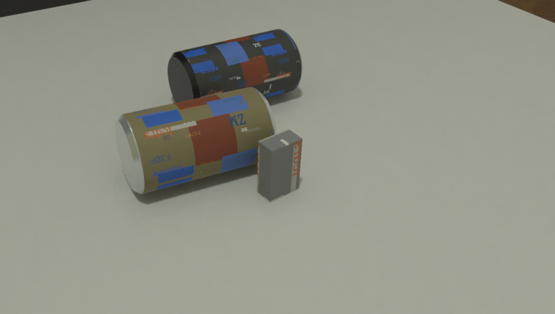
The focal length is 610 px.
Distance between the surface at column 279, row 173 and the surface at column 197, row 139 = 2.8 inches
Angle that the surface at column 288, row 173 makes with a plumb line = 0°
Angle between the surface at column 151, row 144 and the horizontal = 48°
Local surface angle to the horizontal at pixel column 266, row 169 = 90°
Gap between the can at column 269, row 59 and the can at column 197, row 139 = 1.0 inches
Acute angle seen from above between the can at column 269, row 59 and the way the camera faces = 56°
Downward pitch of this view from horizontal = 36°
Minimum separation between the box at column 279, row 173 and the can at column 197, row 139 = 0.4 inches
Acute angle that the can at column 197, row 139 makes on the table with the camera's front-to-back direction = 61°
